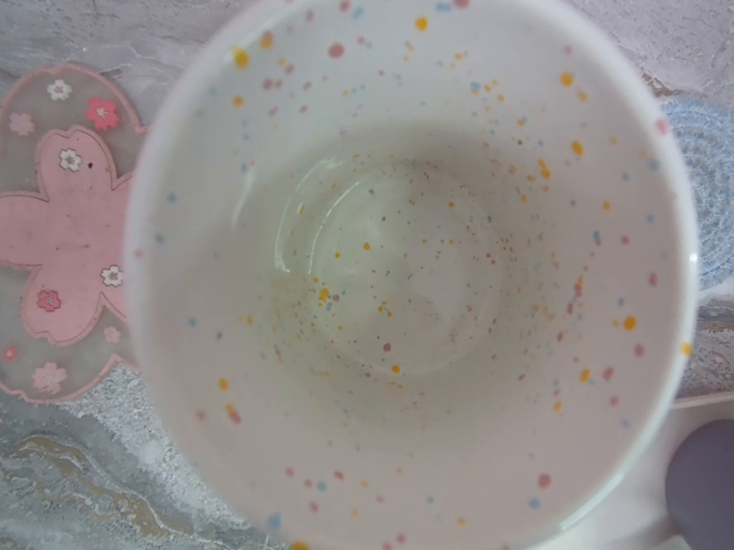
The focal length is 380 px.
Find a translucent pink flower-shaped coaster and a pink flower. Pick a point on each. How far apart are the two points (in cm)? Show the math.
Translucent pink flower-shaped coaster: pixel (20, 210), depth ≈ 18.4 cm
Pink flower: pixel (101, 116), depth ≈ 18.7 cm
Gap in the image plane ≈ 5.9 cm
Depth gap = 18.7 − 18.4 = 0.3 cm
Distance = √(gap in the image plane² + depth gap²) = √(5.9² + 0.3²) = 5.9 cm
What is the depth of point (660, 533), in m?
0.217
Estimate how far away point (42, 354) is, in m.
0.186
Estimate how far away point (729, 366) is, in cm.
22.2
